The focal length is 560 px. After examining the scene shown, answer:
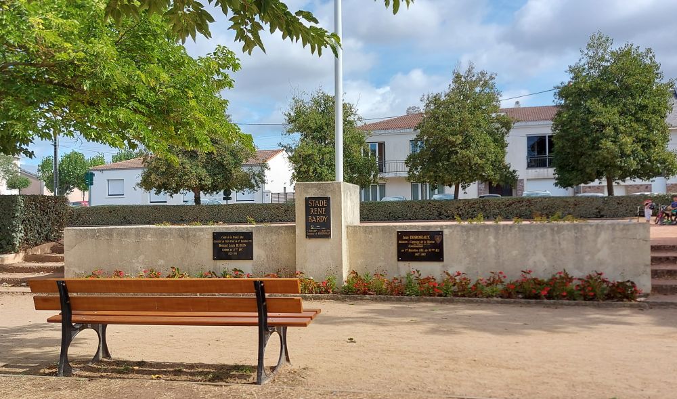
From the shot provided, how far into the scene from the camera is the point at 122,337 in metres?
6.80

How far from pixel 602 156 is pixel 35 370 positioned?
24120 mm

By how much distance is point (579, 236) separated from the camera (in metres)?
9.01

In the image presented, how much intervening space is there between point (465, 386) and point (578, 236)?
5363 millimetres

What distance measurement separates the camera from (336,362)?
5.41 metres

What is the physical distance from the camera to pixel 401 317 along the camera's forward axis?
7.79 m

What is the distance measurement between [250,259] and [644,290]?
657cm

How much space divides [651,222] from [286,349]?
60.0 ft

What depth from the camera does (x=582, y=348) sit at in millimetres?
5832

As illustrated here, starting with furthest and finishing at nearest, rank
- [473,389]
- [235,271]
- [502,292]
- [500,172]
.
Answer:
[500,172] → [235,271] → [502,292] → [473,389]

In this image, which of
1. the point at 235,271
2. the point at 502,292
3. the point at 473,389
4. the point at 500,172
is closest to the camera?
the point at 473,389

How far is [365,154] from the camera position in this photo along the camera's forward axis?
3206 centimetres

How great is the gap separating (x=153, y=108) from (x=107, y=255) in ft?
9.81

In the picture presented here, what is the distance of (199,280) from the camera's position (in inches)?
196

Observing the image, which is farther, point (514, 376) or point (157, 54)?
point (157, 54)

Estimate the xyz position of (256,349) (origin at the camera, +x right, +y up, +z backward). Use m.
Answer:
(-0.88, -1.60, -6.02)

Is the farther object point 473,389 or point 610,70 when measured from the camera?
point 610,70

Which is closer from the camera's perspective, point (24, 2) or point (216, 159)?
point (24, 2)

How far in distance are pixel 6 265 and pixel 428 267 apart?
32.0 feet

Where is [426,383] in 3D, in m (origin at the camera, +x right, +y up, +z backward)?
(0.72, -1.51, -4.66)

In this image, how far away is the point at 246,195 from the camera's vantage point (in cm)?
4819

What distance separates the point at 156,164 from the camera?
31266 mm

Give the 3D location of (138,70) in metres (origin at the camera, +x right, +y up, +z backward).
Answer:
(-3.34, 2.14, -9.41)
